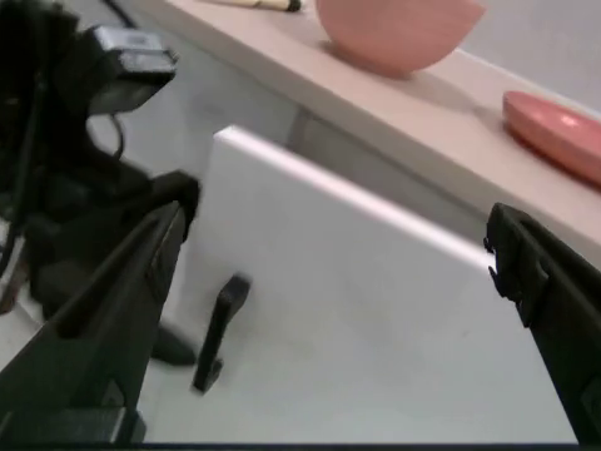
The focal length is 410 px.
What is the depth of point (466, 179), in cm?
20.4
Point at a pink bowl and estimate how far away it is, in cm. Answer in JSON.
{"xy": [392, 35], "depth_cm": 29.2}
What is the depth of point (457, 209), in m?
0.220
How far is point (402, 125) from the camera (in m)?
0.224
